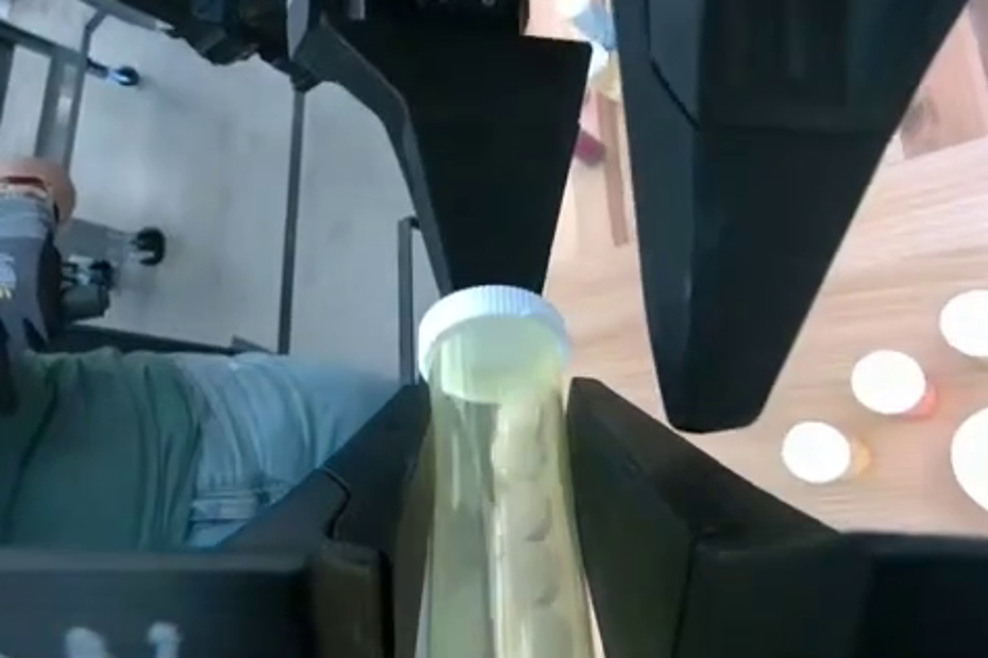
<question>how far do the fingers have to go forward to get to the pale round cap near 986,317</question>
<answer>Roughly 16 centimeters ahead of the tips.</answer>
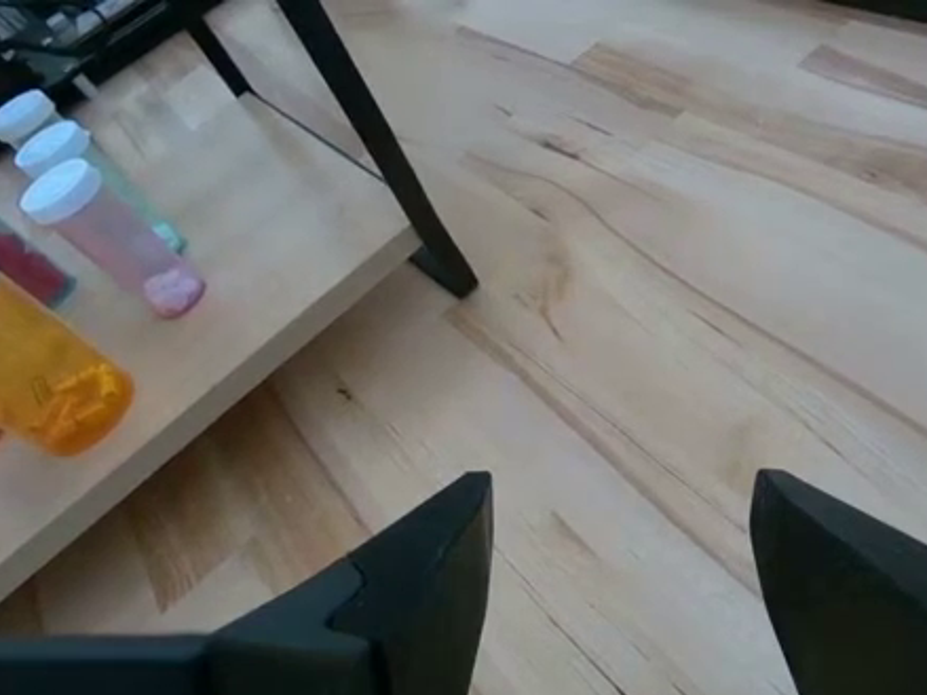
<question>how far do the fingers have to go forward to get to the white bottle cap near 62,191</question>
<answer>Roughly 15 centimeters ahead of the tips.</answer>
